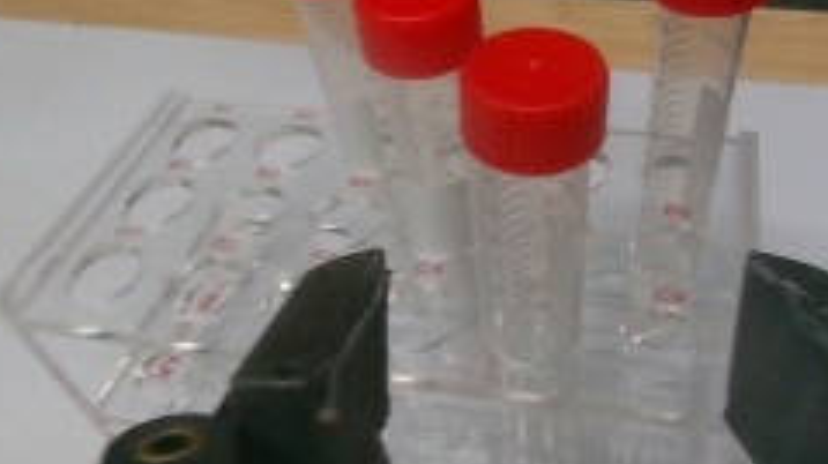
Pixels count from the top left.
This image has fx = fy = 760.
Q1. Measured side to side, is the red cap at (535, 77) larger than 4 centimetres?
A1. no

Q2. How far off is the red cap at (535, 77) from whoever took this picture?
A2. 0.102 metres

